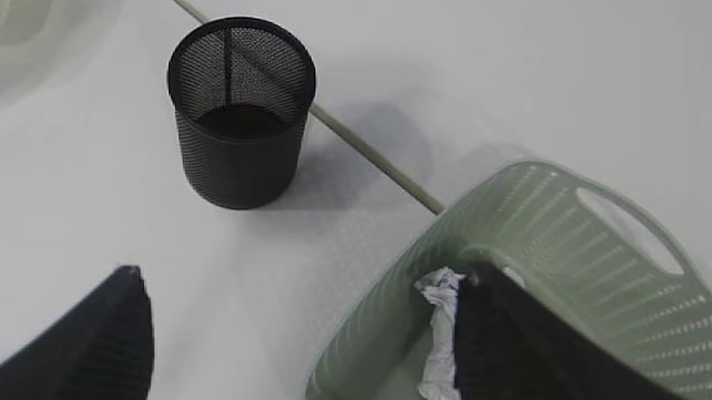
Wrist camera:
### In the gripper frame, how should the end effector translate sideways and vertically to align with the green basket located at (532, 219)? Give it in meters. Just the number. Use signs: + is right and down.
(0.149, 0.132)

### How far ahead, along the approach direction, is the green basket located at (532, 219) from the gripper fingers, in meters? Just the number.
0.240

